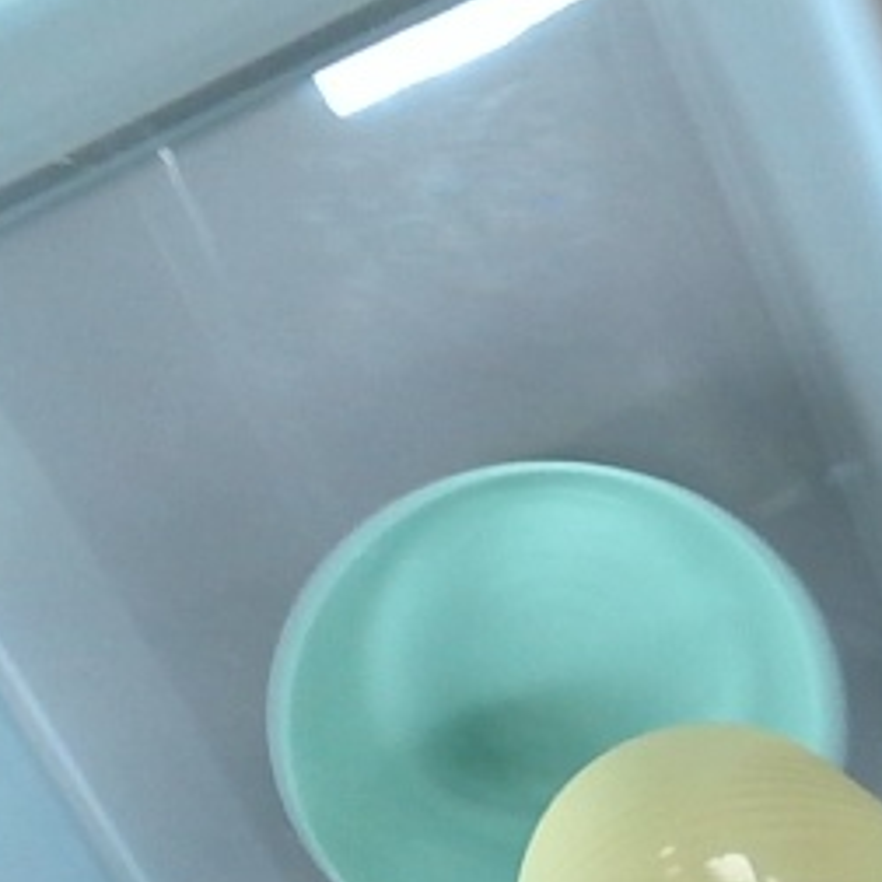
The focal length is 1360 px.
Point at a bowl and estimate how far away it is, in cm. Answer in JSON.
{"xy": [498, 698], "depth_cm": 33.1}
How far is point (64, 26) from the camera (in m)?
0.211
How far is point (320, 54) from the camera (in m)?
0.287
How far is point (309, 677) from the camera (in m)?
0.324
